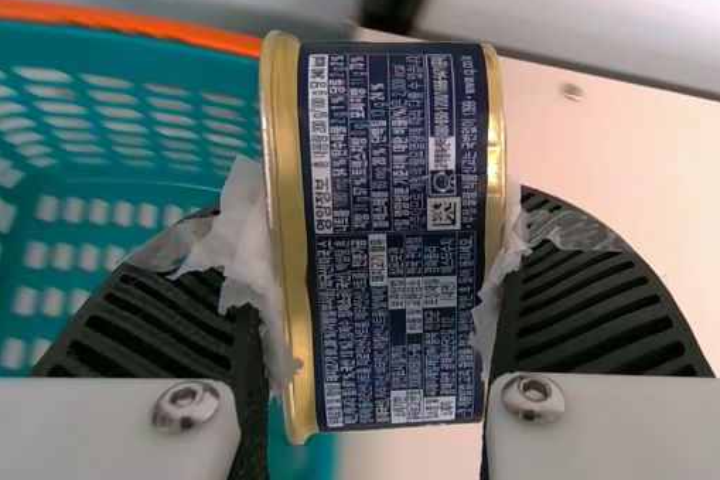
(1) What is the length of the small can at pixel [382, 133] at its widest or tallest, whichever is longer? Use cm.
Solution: 7.9 centimetres
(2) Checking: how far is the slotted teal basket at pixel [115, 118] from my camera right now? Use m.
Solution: 0.363 metres
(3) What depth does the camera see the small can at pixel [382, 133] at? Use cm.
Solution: 10.4 centimetres
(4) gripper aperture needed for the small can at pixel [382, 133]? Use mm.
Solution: 44 millimetres
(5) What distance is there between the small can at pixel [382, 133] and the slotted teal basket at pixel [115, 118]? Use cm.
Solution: 32.9 centimetres
